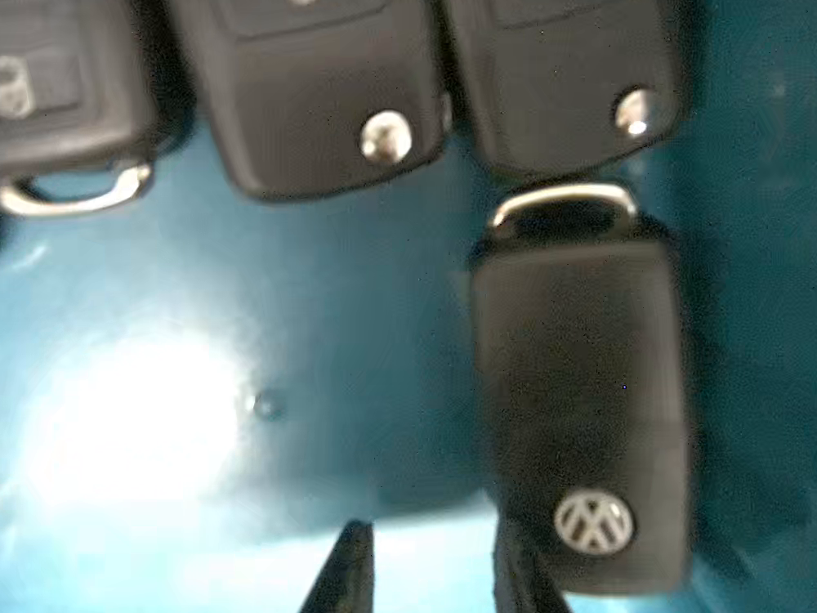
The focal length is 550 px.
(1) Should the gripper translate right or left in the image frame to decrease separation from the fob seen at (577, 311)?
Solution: right
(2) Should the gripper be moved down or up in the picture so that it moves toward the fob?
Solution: up
